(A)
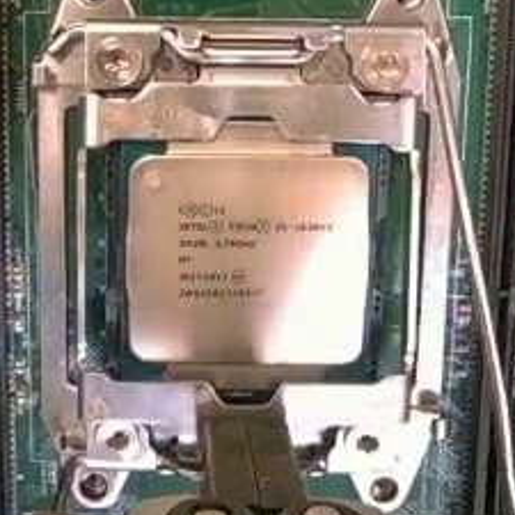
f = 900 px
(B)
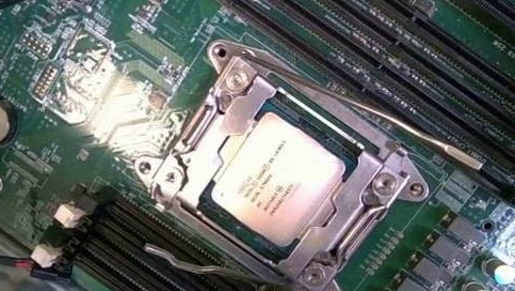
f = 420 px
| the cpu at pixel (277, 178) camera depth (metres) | 0.161 |
